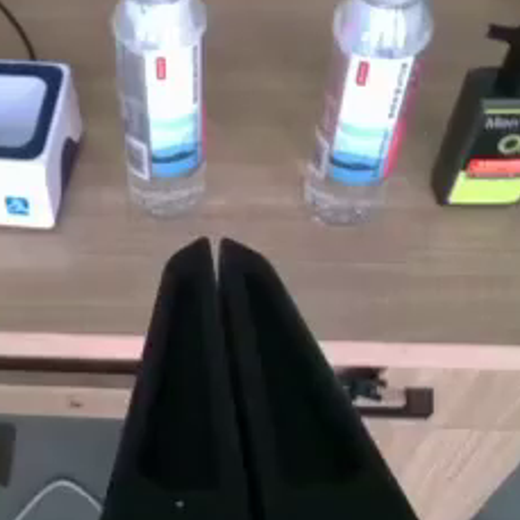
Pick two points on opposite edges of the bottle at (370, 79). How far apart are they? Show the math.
Physical size ≈ 4.9 cm
Edges: (331, 68), (412, 91)
Size in pixels = sqrt((412 - 331)^2 + (91 - 68)^2) = 84 px
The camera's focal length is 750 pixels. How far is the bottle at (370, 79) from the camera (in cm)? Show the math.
Distance from the camera = focal length * physical size / size in pixels = 750 * 4.9 / 84 = 43.8 cm
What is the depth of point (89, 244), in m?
0.545
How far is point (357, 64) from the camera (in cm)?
42.7
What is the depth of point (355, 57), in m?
0.426
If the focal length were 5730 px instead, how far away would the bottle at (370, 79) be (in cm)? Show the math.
Distance from the camera = focal length * physical size / size in pixels = 5730 * 4.9 / 84 = 334.3 cm
